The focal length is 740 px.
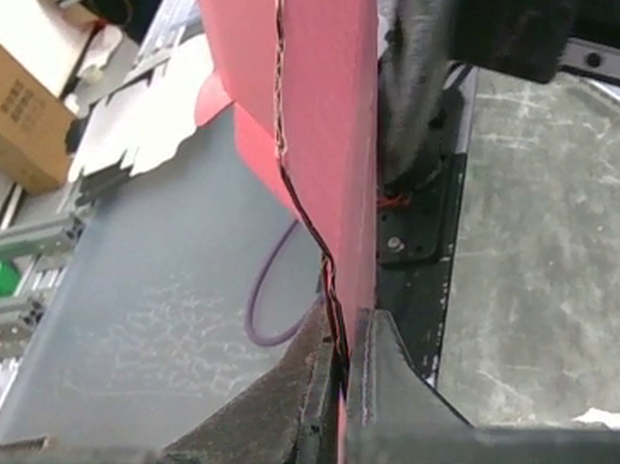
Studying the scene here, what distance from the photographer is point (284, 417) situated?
89 millimetres

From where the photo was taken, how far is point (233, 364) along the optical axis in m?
0.655

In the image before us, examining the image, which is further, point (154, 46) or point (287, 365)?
point (154, 46)

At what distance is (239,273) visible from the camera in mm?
726

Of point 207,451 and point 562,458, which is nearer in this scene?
point 562,458

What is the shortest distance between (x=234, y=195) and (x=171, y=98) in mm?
235

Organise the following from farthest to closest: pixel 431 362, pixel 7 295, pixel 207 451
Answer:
pixel 7 295 > pixel 431 362 > pixel 207 451

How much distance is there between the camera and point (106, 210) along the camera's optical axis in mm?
942

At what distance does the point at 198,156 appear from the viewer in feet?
2.950

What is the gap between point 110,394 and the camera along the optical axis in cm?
72.3

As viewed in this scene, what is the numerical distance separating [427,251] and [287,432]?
52.8 centimetres

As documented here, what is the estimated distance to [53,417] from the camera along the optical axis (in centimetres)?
75.0

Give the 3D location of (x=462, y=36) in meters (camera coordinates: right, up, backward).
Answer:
(0.054, 0.068, -0.255)

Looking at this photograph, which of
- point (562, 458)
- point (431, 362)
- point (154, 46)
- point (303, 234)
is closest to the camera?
point (562, 458)

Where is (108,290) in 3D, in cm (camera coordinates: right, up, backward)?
(-21.6, -6.4, -82.9)

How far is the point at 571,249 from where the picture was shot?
0.536 metres

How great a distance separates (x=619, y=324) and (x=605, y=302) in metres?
0.021

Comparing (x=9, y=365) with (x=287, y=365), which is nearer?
(x=287, y=365)

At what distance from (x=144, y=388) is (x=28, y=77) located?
2519 millimetres

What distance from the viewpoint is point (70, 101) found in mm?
3386

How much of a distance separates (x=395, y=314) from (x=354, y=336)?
1.553 ft

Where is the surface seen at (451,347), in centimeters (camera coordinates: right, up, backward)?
(10.6, -8.6, -54.4)

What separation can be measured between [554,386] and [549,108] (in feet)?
0.876
